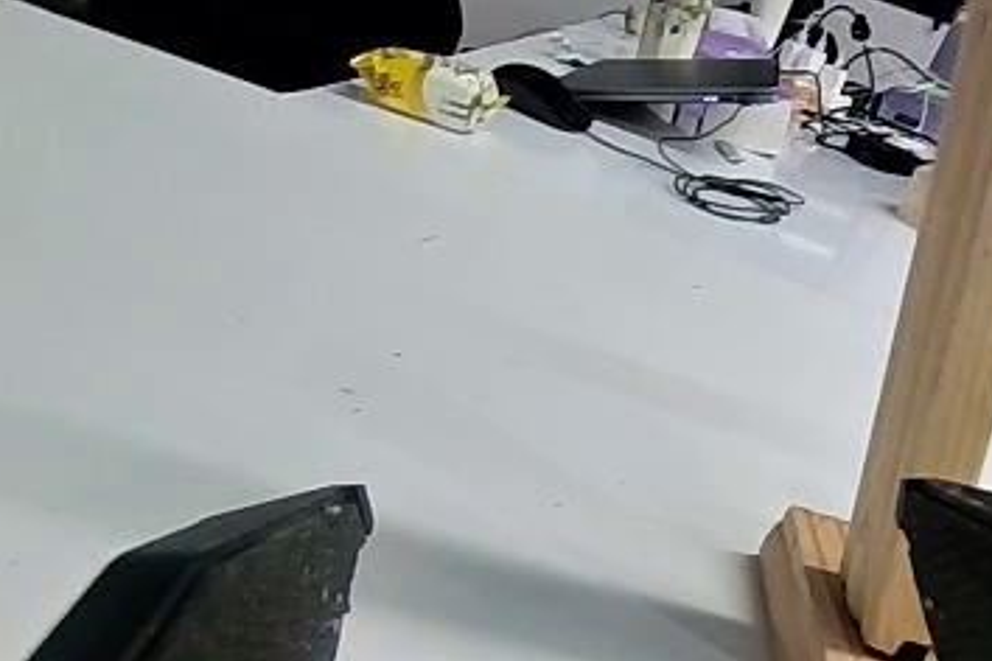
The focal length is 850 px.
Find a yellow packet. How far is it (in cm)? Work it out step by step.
Location: (432, 88)
Edge pixels: (353, 62), (497, 110)
Span in pixels = sqrt((497 - 353)**2 + (110 - 62)**2) = 152 px
Real span ~ 10.3 cm
Depth = focal length * real span / span in pixels = 850 * 10.3 / 152 = 57.6 cm
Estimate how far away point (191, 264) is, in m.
0.336
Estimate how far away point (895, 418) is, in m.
0.200
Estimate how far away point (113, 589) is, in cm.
6.6
